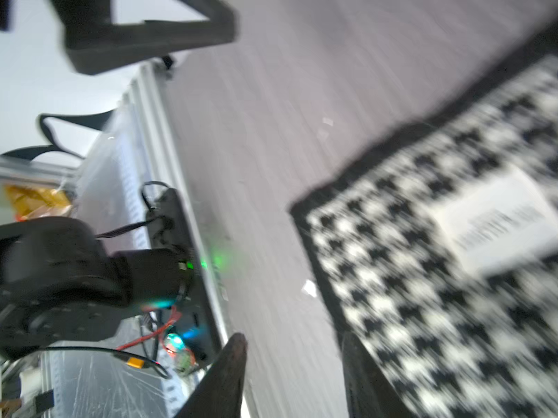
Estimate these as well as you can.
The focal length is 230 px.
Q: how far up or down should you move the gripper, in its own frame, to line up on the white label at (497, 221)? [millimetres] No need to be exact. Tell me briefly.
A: Go 22mm up.
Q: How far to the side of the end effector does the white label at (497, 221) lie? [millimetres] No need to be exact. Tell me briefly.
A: About 111mm right.
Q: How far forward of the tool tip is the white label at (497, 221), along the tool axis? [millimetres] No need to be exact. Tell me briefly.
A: Still 57mm.
